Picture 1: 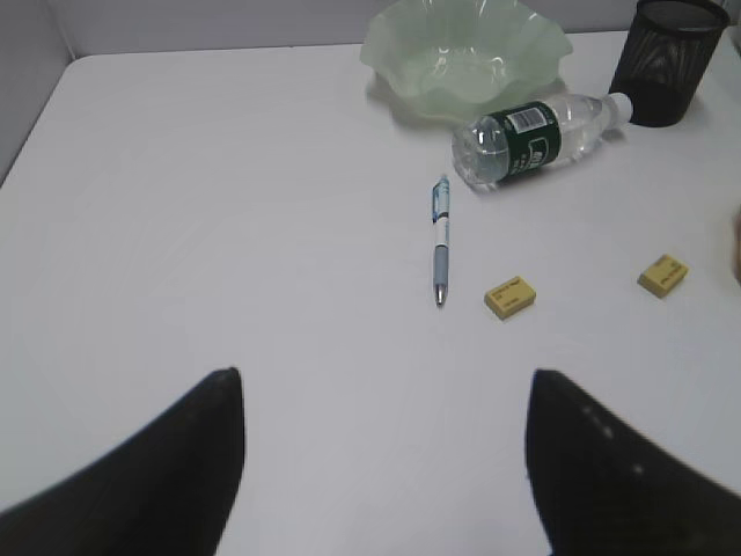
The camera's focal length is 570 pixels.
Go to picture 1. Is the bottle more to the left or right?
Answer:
right
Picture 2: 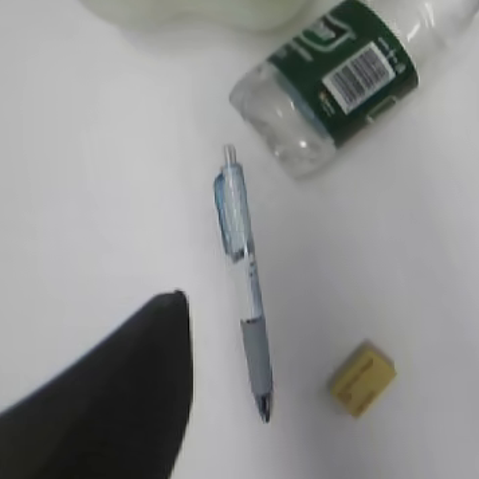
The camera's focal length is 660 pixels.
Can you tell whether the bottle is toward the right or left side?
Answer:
right
